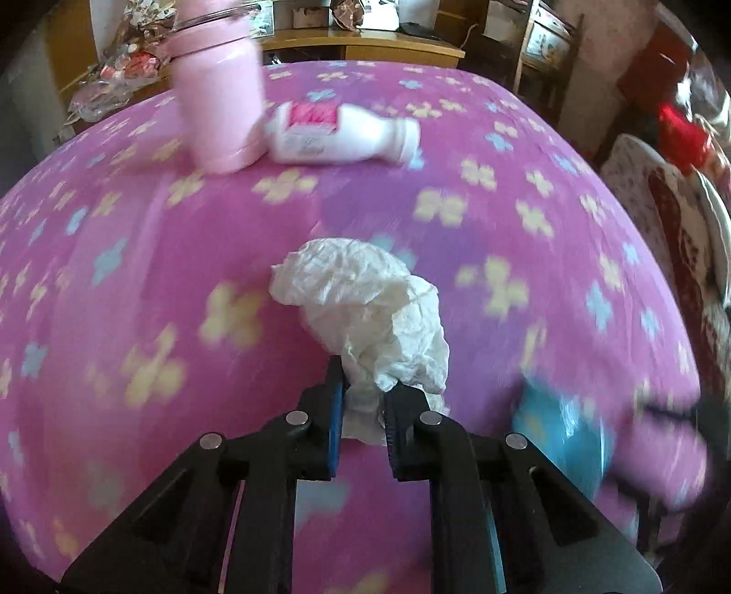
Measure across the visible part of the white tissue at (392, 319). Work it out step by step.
Physical span ≈ 4.9 cm
Edge pixels: (330, 352), (437, 297)
Span in pixels = √((437 − 330)² + (352 − 297)²) = 120 px
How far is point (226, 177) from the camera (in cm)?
19.4
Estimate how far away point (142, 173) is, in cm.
19.9
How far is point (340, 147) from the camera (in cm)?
18.2
